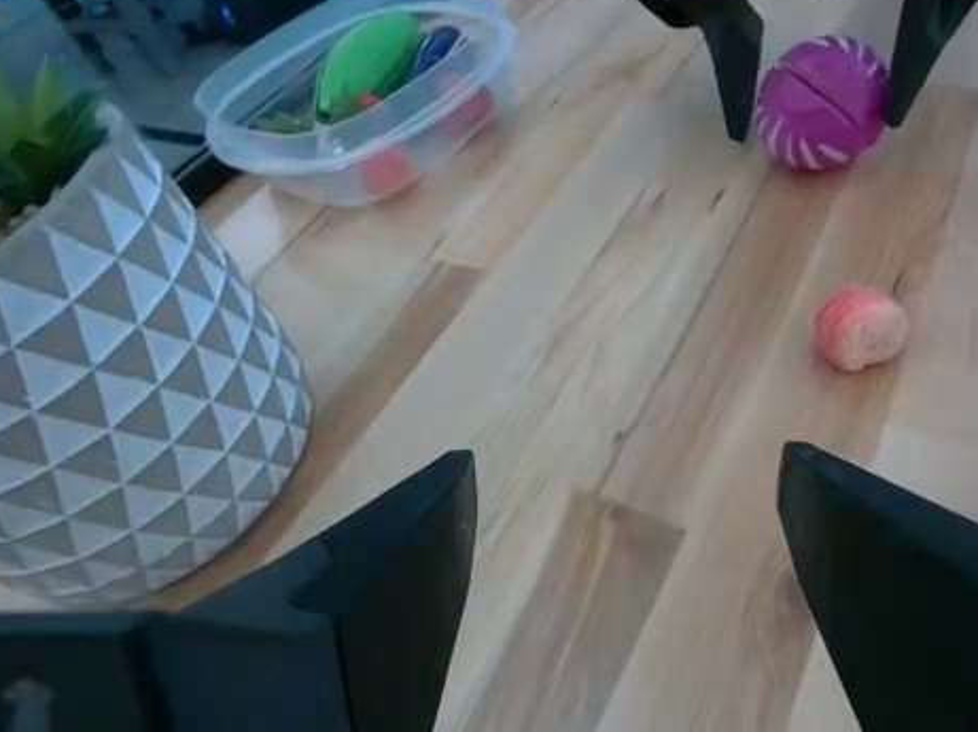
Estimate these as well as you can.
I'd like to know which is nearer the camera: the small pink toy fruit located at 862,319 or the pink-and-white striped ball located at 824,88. The small pink toy fruit.
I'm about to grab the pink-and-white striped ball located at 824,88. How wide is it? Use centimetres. About 5.4 centimetres.
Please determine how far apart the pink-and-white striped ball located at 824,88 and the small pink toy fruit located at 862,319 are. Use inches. About 4.6 inches.
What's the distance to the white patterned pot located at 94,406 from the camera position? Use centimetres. About 19.1 centimetres.
